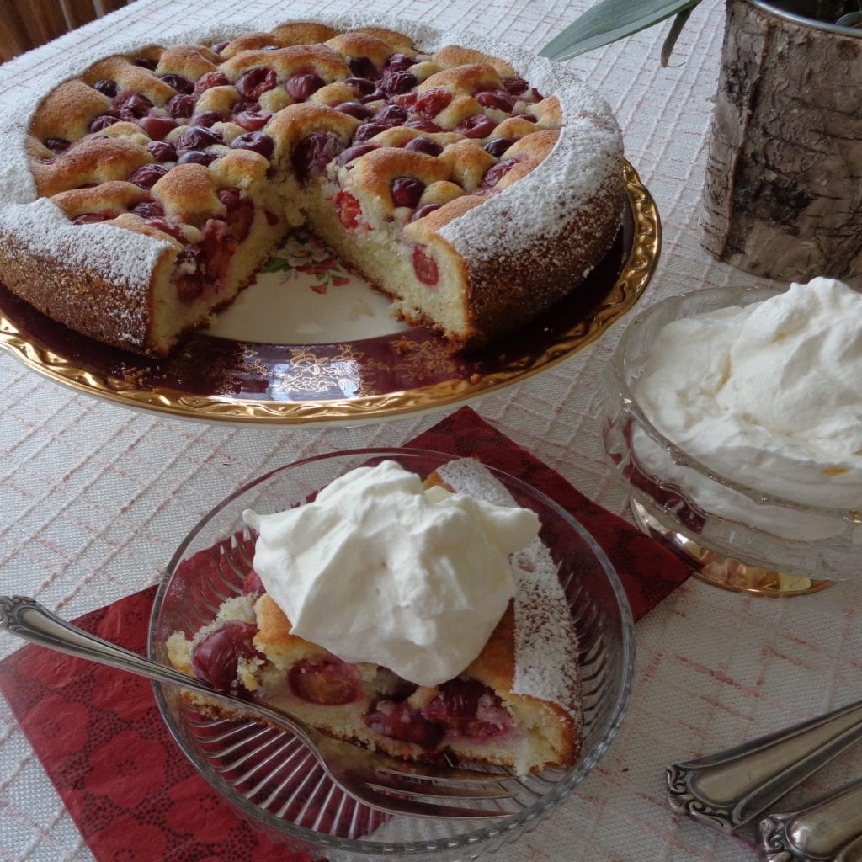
How far back from the lens is the red cherry at (404, 725)?
0.36 meters
Estimate the distance between the camera and the cream swirl at (393, 569).
0.34 meters
Can you estimate how far the red cherry at (404, 725) is from the cream swirl at (393, 569)?
0.05 meters
